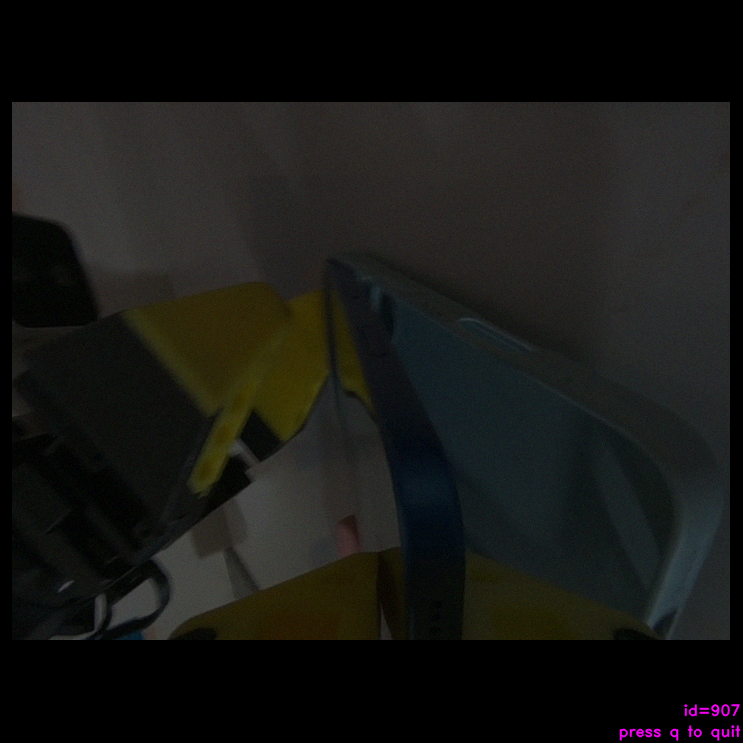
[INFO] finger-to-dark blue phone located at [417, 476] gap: 1.6 inches
